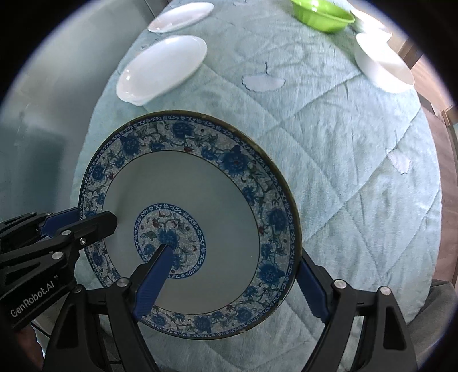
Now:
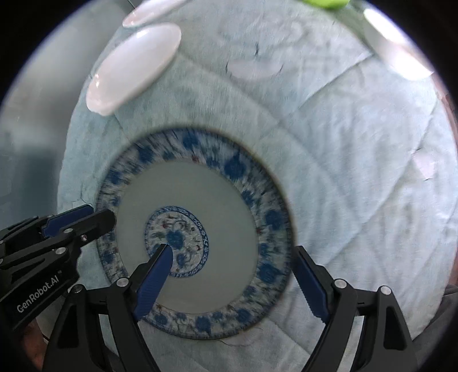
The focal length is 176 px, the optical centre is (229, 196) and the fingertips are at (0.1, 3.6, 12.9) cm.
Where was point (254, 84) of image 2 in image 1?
[262, 94]
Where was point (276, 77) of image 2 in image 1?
[279, 90]
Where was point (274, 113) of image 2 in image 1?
[276, 116]
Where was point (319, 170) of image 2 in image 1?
[308, 158]
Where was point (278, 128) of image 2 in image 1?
[279, 127]
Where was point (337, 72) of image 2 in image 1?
[327, 88]
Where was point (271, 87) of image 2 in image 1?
[275, 97]
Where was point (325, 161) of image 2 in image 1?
[313, 152]
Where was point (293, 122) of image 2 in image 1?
[290, 123]
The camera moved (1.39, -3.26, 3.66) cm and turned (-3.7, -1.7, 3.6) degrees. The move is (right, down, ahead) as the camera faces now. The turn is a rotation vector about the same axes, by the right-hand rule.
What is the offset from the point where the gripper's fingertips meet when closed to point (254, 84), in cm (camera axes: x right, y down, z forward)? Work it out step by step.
In image 1: (262, 94)
Lens distortion: too large to triangulate
Depth ≈ 12.4 cm
Right of the camera ≈ 2.1 cm
Down from the camera ≈ -9.3 cm
From the fingertips = (right, down, depth) - fingertips = (2.1, -9.3, 12.4) - (0.1, 3.6, 12.9) = (2.0, -12.9, -0.5) cm
If I closed now, would that point be between the fingertips? no
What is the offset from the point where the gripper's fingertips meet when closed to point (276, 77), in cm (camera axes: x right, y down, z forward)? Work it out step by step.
In image 1: (279, 90)
Lens distortion: too large to triangulate
Depth ≈ 12.1 cm
Right of the camera ≈ 4.0 cm
Down from the camera ≈ -10.1 cm
From the fingertips = (right, down, depth) - fingertips = (4.0, -10.1, 12.1) - (0.1, 3.6, 12.9) = (3.9, -13.7, -0.8) cm
If I closed now, would that point be between the fingertips? no
